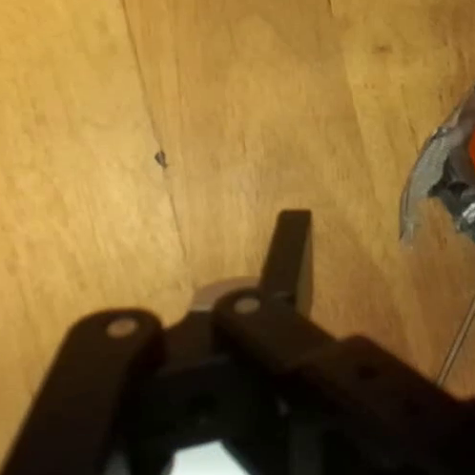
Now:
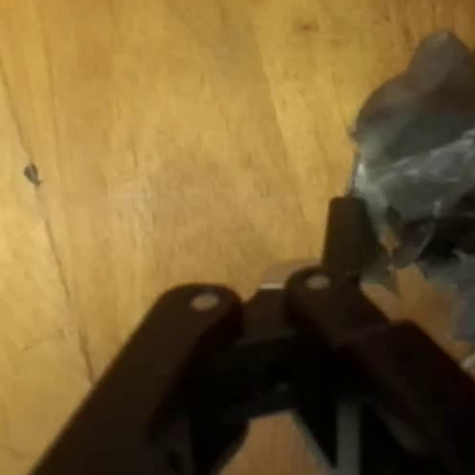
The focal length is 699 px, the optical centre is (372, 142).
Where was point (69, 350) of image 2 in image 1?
[183, 297]
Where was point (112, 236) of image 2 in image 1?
[222, 207]
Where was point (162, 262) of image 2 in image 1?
[261, 229]
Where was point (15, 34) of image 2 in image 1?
[153, 49]
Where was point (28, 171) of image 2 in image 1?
[158, 156]
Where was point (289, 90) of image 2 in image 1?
[367, 96]
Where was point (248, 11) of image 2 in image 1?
[337, 36]
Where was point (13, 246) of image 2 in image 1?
[143, 214]
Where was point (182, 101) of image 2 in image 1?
[283, 103]
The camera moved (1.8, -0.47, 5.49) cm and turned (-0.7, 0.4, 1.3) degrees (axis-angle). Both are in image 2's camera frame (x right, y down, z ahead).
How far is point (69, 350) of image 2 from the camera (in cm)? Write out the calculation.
Same point in image 1: (183, 297)
Lens distortion: small
With the camera's turn undone = (183, 297) rotated by (0.7, -0.4, -1.3) degrees = (182, 293)
Parallax in x = 182 - 69 = 113 px
Pixels from centre = 182 - 372 = -190 px
Depth = (focal length * move right - pixels from centre * move ahead) / parallax = (699 * 1.8 - (-190) * 5.49) / 113 = (1258.2 - (-1043.1)) / 113 = 2301.3 / 113 = 20.4 cm
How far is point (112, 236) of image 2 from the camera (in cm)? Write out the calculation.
Same point in image 1: (222, 207)
Lens distortion: small
With the camera's turn undone = (222, 207) rotated by (0.7, -0.4, -1.3) degrees = (218, 202)
Parallax in x = 218 - 112 = 106 px
Pixels from centre = 218 - 372 = -154 px
Depth = (focal length * move right - pixels from centre * move ahead) / parallax = (699 * 1.8 - (-154) * 5.49) / 106 = (1258.2 - (-845.46)) / 106 = 2103.66 / 106 = 19.8 cm
